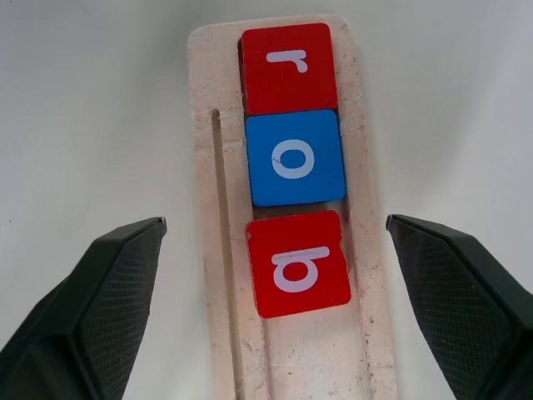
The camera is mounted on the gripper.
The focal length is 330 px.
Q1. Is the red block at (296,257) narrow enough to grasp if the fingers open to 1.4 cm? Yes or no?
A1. no

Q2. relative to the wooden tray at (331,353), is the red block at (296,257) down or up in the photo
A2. up

